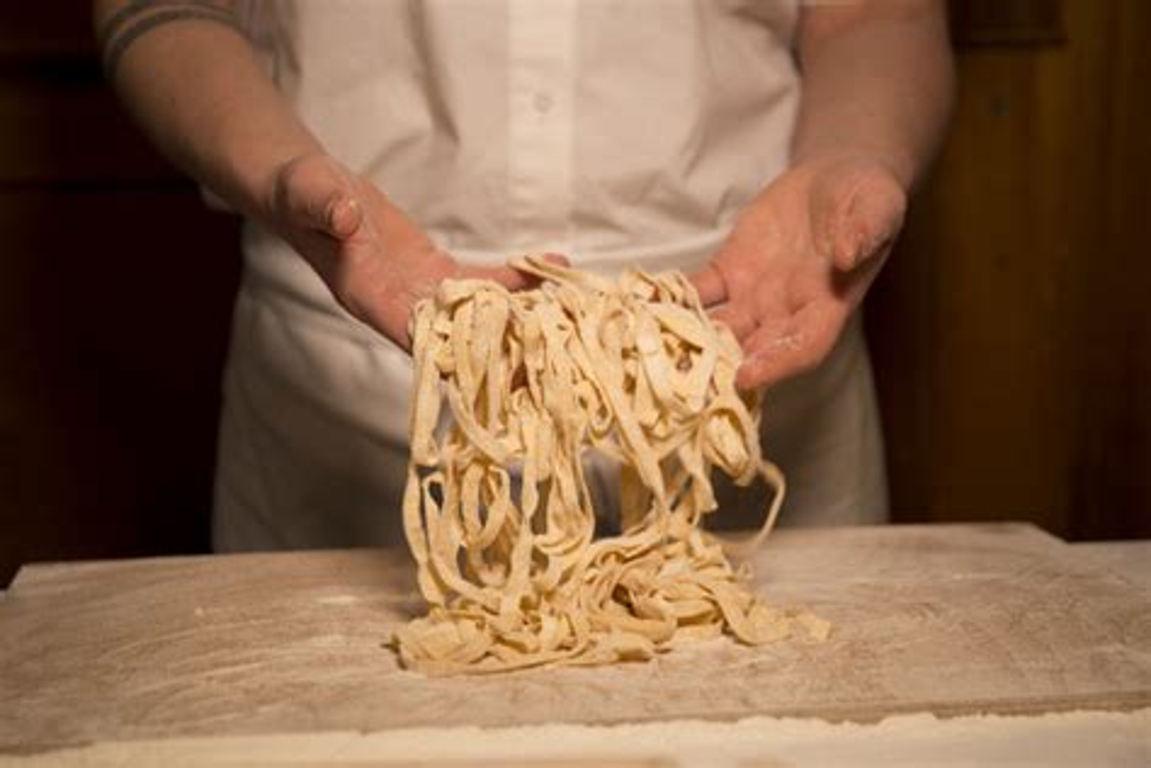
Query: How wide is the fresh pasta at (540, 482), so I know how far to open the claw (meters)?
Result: 0.240 m
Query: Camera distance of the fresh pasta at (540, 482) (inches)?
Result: 68.5 in
